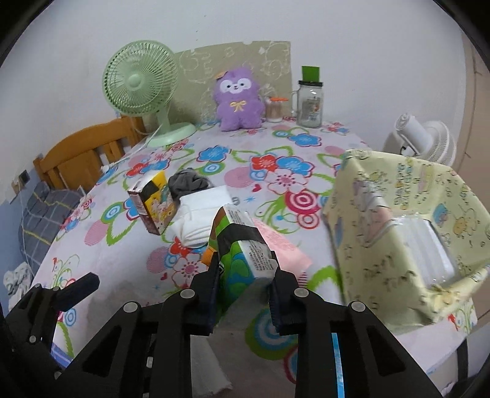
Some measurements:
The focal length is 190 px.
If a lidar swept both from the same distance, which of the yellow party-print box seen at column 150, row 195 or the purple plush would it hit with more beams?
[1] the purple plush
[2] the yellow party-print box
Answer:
1
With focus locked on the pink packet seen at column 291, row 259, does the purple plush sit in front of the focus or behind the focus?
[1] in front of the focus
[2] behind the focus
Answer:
2
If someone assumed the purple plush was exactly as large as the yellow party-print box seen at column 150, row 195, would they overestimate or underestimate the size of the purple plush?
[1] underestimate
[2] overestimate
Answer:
1
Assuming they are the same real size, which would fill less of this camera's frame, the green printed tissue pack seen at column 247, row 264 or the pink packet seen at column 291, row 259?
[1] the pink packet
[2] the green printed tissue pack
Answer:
1
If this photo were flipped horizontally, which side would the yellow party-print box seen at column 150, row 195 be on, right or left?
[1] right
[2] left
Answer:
1
